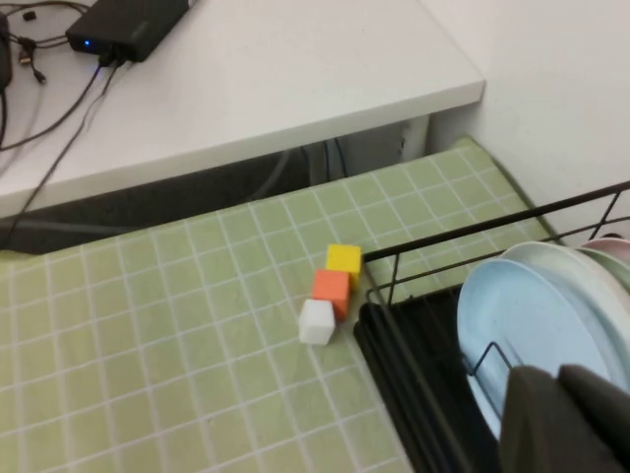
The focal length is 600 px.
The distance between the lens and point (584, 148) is 24.3 inches.
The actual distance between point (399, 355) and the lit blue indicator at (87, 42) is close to 24.8 inches.
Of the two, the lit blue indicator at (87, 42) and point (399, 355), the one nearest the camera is point (399, 355).
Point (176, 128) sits 30.6 inches from the camera.
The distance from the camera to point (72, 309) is 25.2 inches.
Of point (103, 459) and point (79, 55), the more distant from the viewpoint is point (79, 55).
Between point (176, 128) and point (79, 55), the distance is 8.8 inches.
